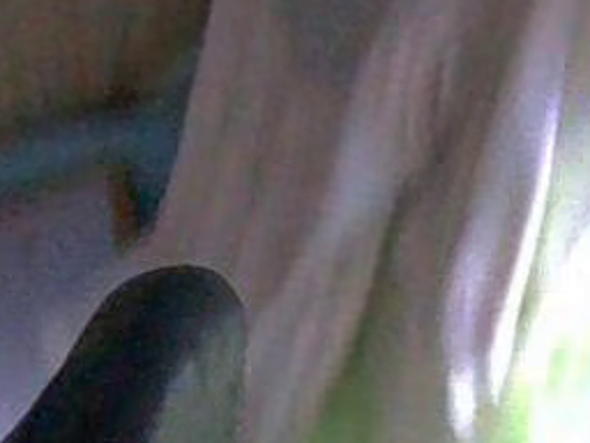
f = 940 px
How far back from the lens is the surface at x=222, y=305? Around 0.096 m
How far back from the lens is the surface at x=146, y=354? Around 0.080 m
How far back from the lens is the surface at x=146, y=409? Around 0.072 m
